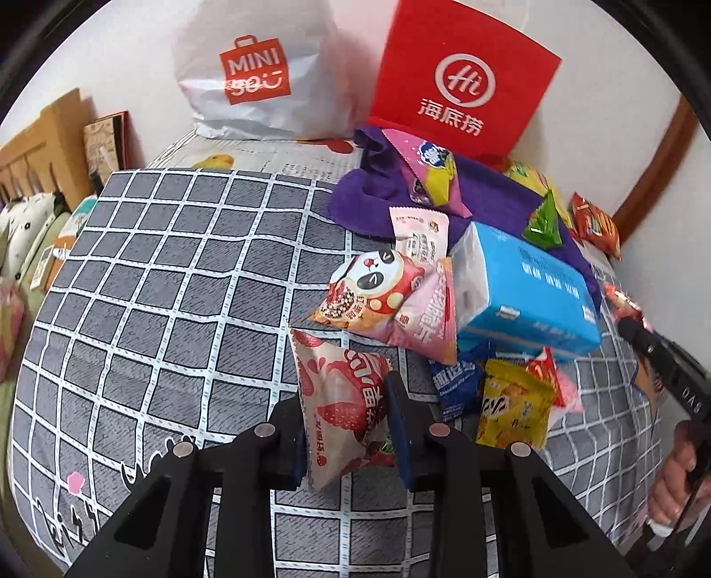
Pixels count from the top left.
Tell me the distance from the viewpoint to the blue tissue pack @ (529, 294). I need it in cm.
17.0 cm

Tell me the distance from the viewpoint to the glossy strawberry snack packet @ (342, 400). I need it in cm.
9.3 cm

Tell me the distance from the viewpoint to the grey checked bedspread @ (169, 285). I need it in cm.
17.6 cm

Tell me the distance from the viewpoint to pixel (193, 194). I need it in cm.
22.2 cm

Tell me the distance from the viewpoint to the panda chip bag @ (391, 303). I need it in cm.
16.7 cm

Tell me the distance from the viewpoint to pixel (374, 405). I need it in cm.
9.9 cm

